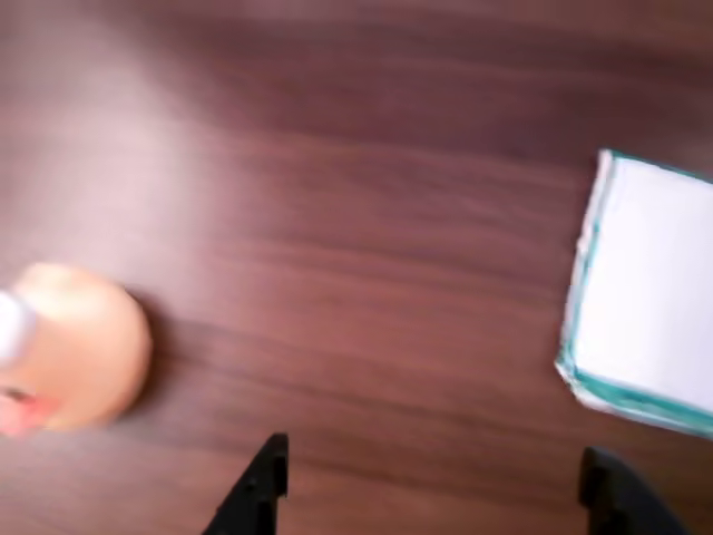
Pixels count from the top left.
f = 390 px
Input: depth check: the spot at (134, 305) vs the duck @ (78, 346), which is farther
Tell me briefly.
Output: Probably the spot at (134, 305).
Input: What's the 3D distance the spot at (104, 330) to the spot at (546, 373)? Tell me briefly.
Output: I'd say 21.5 cm.
Input: I'm wondering how far the duck @ (78, 346) is from the spot at (114, 422). Tell me briefly.
Output: I get 6.1 cm.
Input: Can you tell how far the spot at (114, 422) is from the camera? Tell me briefly.
Output: 20.8 cm.
